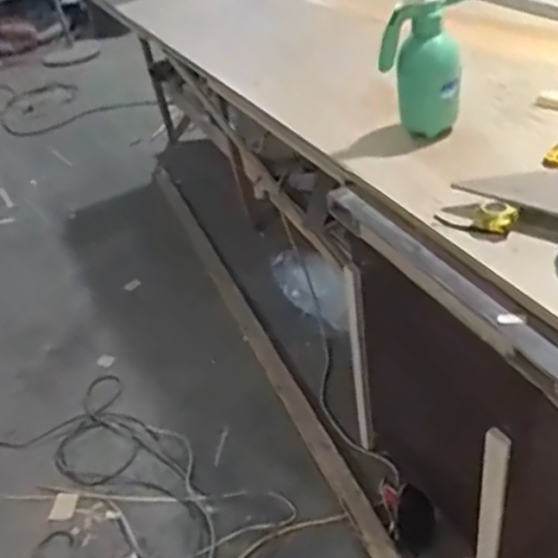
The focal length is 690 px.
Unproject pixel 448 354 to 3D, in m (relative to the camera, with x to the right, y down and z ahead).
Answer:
(0.435, 0.194, 1.743)

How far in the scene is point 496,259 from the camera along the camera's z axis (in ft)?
3.911

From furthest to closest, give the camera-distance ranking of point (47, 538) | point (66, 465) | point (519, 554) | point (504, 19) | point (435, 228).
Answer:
point (66, 465) > point (47, 538) > point (504, 19) > point (519, 554) > point (435, 228)

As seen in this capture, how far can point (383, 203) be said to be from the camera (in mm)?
1401

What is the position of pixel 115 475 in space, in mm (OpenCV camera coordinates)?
(-489, 591, 2034)

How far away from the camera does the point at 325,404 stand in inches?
91.88

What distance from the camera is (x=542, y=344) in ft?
3.334

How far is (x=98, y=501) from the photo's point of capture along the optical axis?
1.967 m

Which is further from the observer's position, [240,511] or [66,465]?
[66,465]

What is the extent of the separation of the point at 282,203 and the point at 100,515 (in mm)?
1147

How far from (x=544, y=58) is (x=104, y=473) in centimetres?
169.3

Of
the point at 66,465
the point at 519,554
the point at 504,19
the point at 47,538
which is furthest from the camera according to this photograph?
the point at 66,465

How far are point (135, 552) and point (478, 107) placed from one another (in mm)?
1444

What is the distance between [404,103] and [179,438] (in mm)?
1219

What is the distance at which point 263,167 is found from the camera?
9.069 feet

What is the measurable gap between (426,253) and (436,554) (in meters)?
0.870

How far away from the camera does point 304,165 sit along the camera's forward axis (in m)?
2.324

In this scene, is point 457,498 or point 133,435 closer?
point 457,498

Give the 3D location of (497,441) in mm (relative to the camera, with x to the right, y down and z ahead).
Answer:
(388, 288, 1190)

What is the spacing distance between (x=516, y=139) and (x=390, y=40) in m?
0.380

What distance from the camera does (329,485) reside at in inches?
70.37

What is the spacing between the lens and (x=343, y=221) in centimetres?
151.0

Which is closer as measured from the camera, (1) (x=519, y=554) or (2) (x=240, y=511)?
(1) (x=519, y=554)
